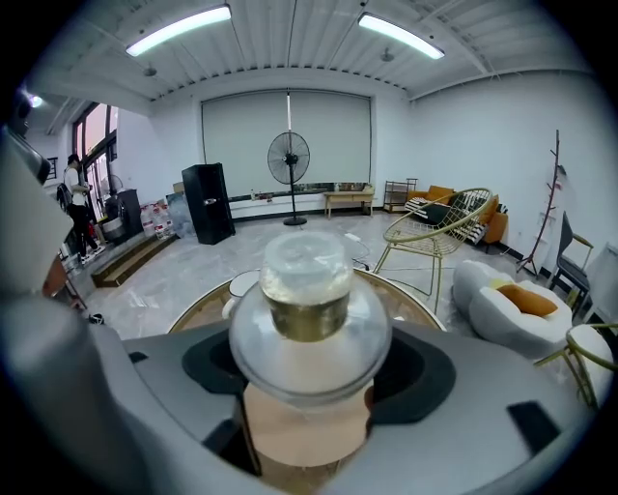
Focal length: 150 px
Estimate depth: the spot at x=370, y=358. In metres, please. 0.07
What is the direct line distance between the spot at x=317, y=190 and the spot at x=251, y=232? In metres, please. 1.64
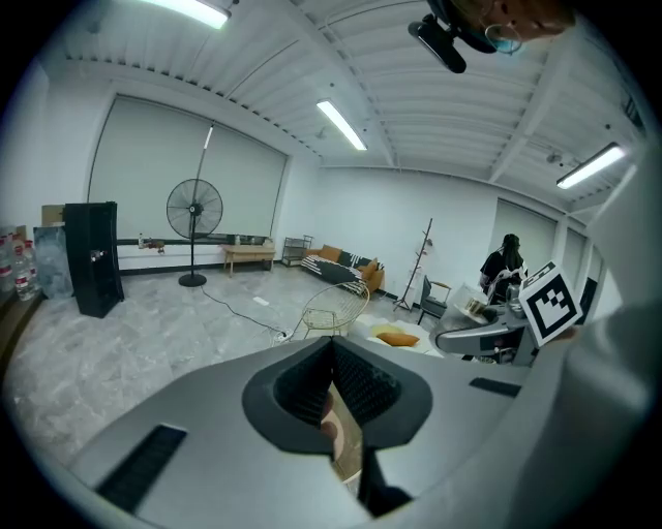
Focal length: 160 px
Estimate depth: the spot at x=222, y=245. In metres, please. 2.60
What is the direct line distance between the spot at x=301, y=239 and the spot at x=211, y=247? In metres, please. 2.23
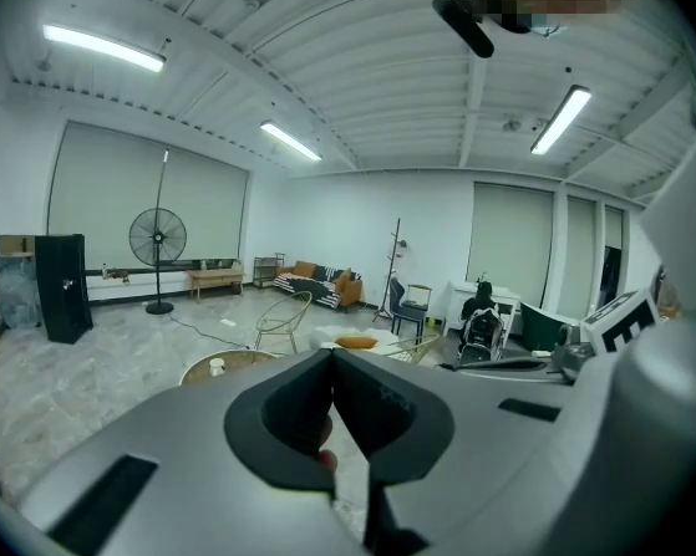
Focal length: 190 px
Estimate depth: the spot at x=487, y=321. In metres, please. 1.65
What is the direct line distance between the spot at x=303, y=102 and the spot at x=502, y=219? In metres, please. 3.51
